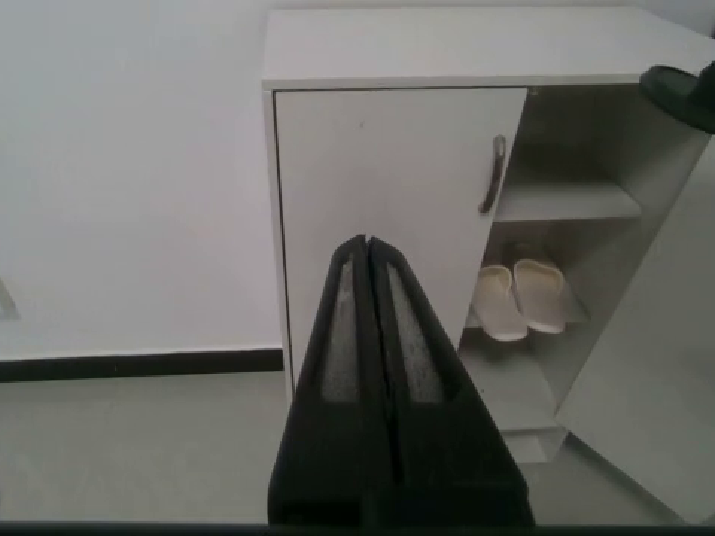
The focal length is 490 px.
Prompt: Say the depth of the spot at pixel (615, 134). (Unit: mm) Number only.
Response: 707

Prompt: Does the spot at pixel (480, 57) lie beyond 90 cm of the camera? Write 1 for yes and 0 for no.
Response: 0

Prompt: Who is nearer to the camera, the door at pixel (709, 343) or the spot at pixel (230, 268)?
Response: door at pixel (709, 343)

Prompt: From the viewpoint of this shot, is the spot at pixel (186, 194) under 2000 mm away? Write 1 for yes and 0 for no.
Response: 1

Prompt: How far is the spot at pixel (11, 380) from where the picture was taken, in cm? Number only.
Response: 99.0

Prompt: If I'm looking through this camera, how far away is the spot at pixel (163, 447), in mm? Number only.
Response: 922

